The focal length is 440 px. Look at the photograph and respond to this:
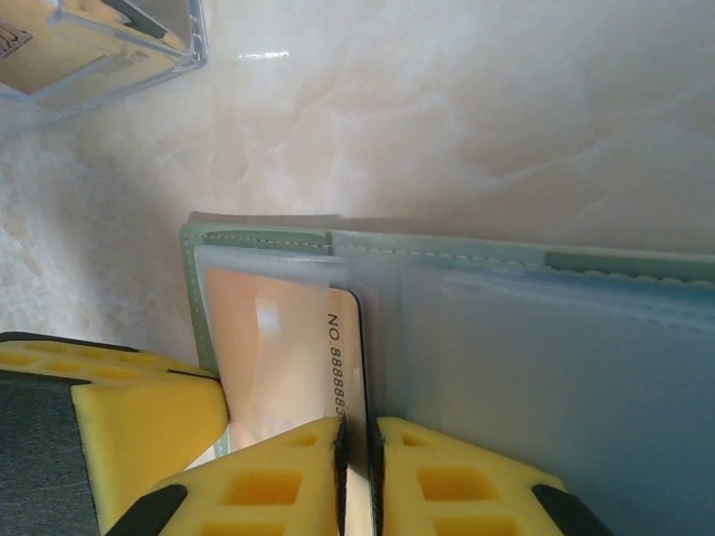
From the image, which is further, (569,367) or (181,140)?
(181,140)

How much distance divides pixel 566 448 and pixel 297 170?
75 millimetres

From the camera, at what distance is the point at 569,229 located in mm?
66

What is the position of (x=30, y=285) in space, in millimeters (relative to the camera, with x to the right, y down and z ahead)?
(-185, 7, 246)

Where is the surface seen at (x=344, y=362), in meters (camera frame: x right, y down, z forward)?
(-0.003, 0.019, 0.094)

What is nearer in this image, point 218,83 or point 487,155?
point 487,155

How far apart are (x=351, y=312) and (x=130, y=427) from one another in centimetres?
6.0

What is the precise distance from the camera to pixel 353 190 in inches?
3.52

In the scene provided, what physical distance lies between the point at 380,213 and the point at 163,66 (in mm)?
78

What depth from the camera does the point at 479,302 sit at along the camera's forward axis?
0.076 metres

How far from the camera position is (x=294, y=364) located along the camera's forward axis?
0.105 metres

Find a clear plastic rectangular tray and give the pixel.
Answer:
[102,57]

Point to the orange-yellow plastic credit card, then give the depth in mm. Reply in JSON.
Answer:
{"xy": [269, 336], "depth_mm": 110}

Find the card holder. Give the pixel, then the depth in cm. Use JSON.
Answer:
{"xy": [447, 249], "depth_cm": 7.8}

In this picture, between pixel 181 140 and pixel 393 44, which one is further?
pixel 181 140

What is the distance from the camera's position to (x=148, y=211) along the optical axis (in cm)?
14.4

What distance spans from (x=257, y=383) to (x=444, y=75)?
0.285 ft

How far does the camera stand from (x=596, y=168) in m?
0.062

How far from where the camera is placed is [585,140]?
62 mm

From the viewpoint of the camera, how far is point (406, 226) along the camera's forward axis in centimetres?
8.4
